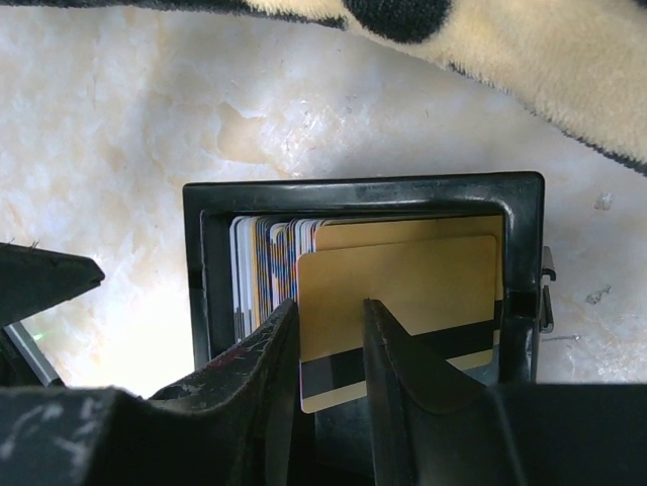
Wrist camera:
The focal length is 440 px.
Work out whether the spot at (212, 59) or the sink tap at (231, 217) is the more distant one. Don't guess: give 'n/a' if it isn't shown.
n/a
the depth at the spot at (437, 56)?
11.0 cm.
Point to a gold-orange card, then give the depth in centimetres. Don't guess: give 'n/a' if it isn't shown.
(402, 295), 14.1 cm
